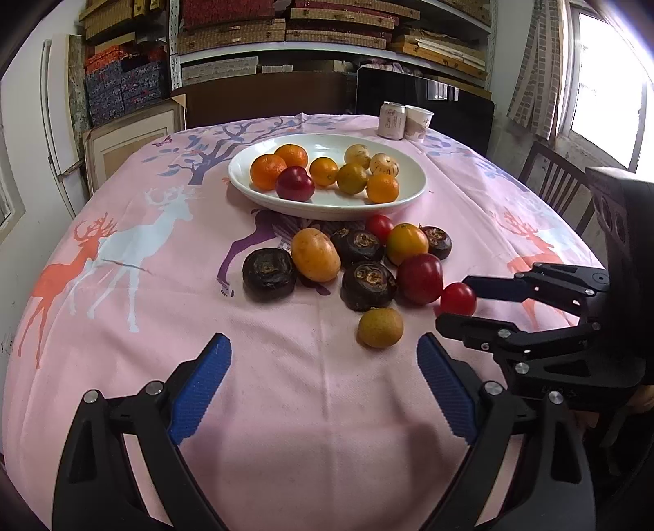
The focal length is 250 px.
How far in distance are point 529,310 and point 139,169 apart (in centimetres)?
63.4

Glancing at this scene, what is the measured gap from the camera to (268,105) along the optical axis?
3.394 feet

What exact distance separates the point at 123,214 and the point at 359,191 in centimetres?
31.2

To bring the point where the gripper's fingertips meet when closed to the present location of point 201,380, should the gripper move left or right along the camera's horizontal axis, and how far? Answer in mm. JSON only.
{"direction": "left", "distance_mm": 46}

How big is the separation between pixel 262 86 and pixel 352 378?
130.1 centimetres

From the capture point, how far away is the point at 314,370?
14.6 centimetres

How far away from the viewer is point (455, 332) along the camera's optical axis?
137 mm

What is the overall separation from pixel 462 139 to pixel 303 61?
3.420 ft

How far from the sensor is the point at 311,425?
120mm

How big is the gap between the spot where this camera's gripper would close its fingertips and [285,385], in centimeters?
4.2

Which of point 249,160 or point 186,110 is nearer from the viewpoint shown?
point 249,160

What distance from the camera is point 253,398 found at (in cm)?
13.0

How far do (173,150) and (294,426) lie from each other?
58.4cm

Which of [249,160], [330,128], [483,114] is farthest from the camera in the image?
[483,114]

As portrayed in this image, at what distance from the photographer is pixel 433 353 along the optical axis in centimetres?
9.5

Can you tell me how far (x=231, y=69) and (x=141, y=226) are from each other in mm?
1183

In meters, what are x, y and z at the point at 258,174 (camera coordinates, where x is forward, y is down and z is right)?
(0.268, -0.108, -0.075)

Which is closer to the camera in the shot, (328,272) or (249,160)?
(328,272)

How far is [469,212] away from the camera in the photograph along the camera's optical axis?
30.0cm

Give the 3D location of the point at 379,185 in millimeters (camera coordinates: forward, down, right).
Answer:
(259, -91, 60)

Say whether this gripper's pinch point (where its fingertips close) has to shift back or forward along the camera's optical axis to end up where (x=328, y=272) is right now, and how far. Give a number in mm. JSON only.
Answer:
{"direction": "forward", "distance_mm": 51}

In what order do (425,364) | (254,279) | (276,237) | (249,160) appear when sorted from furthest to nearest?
(249,160), (276,237), (254,279), (425,364)

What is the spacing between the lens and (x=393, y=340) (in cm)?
14.9

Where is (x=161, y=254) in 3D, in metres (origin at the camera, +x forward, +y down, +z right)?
(0.208, -0.014, -0.158)

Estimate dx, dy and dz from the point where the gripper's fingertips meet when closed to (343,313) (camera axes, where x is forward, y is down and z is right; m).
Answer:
(0.049, -0.003, 0.014)

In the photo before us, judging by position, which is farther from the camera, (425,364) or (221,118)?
(221,118)

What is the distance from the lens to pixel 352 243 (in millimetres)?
204
